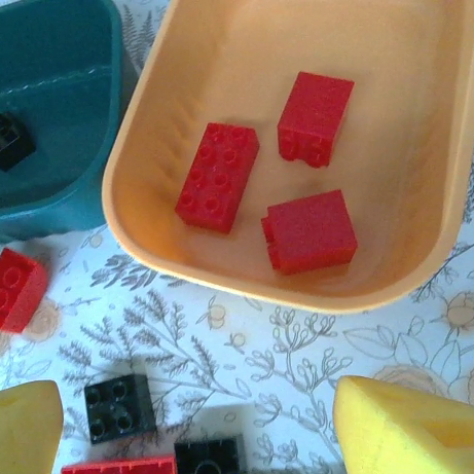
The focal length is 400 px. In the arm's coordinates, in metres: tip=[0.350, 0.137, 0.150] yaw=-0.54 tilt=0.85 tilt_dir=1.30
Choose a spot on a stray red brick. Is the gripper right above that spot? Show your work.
Stray red brick: at (11, 290)
Where the gripper would land: (269, 400)
Error right in the picture ≈ -0.156 m
Error up in the picture ≈ 0.068 m
Picture right, in the arm's axes = (cos(yaw), sin(yaw)) = (cos(-0.54), sin(-0.54)) = (0.858, -0.514)
Picture up, in the arm's axes = (-sin(yaw), cos(yaw)) = (0.514, 0.858)
Move = error right · picture right + error up · picture up = -0.156 · (0.858, -0.514) + 0.068 · (0.514, 0.858) = (-0.099, 0.139) m
New position = tip + move = (0.350, 0.137) + (-0.099, 0.139) = (0.251, 0.276) m
Distance to move = √((-0.099)² + 0.139²) = 0.171 m
Lined up (within 0.02 m)? 0.171 ≥ 0.02, so no
